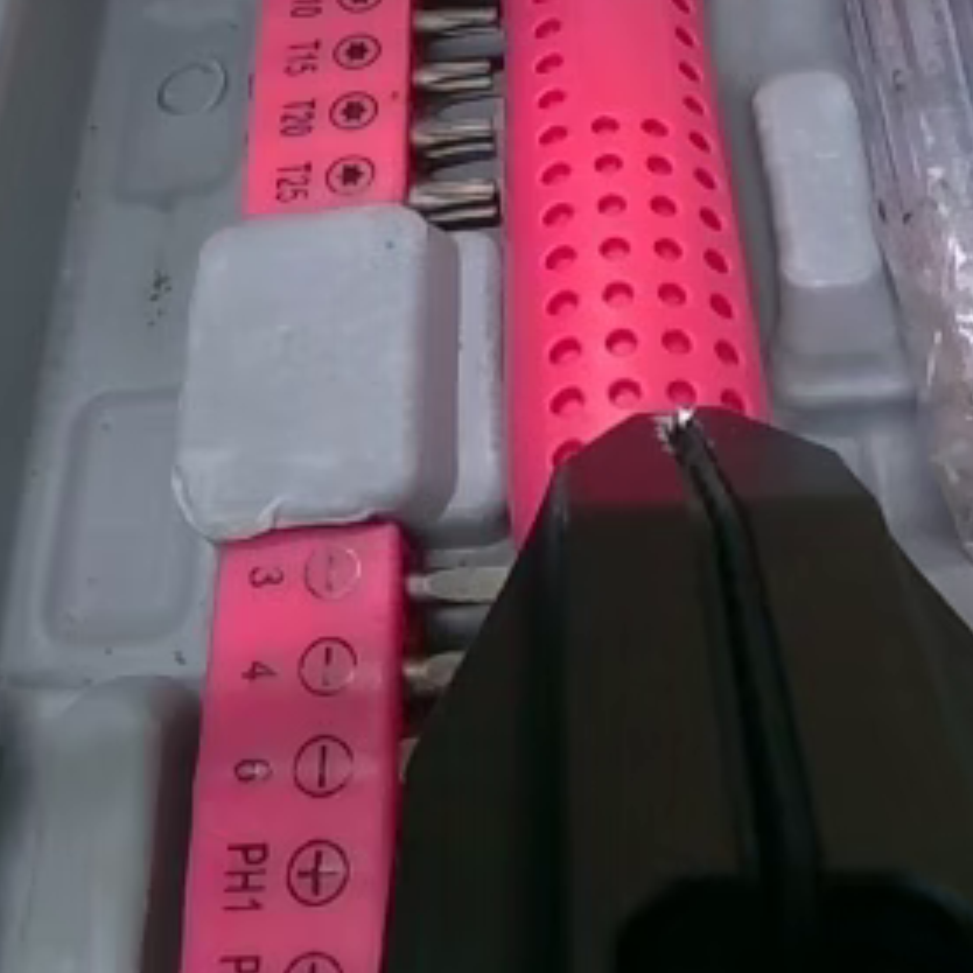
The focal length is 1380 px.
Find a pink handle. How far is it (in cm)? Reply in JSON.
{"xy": [624, 257], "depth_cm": 12.2}
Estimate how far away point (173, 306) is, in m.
0.146
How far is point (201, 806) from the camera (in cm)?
10.8
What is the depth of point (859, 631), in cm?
6.9
